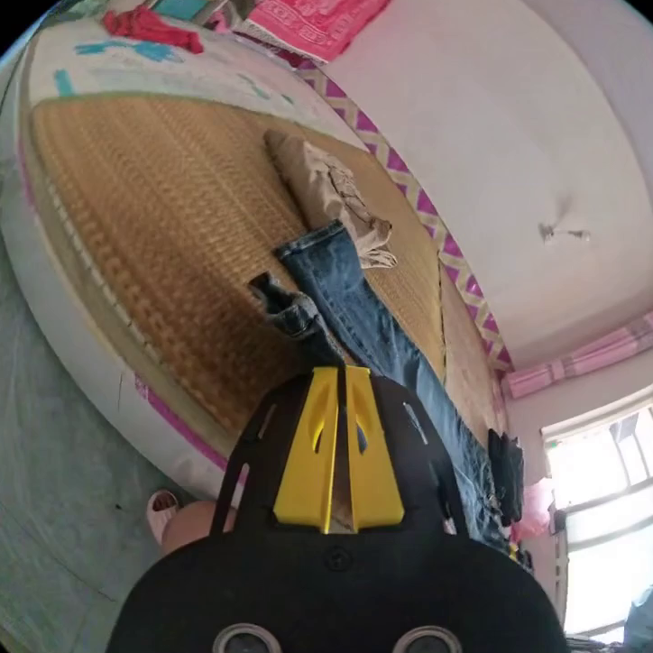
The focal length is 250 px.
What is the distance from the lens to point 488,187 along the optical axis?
6.272 feet

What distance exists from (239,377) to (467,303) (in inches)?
112.86

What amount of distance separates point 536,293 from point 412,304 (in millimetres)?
2311

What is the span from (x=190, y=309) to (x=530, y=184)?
9.302ft

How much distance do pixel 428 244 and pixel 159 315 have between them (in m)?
2.23

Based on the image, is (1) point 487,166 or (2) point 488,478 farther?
(1) point 487,166

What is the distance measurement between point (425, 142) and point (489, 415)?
2.37m

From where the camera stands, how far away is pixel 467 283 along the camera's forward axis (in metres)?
2.50

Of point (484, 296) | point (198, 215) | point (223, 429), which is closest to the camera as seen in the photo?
point (223, 429)

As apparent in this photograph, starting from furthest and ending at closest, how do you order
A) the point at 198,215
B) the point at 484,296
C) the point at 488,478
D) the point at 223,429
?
the point at 484,296
the point at 488,478
the point at 198,215
the point at 223,429

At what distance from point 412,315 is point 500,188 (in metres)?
2.01

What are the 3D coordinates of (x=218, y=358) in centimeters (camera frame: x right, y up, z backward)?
(-13.7, -3.7, -30.6)

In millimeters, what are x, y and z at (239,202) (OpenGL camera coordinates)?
(-176, 253, -473)

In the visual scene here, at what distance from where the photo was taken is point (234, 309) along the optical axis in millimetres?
358

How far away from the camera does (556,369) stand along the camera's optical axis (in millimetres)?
2146

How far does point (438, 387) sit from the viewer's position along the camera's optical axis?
83.1cm

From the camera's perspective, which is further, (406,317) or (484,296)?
(484,296)

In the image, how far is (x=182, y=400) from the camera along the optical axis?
26.6 centimetres

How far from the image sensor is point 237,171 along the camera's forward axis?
51.2 cm

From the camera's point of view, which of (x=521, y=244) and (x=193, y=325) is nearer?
(x=193, y=325)

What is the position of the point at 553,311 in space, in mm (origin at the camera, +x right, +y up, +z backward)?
(2590, 273, -2215)

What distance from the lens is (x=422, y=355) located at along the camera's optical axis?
800 millimetres

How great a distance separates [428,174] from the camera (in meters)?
2.05
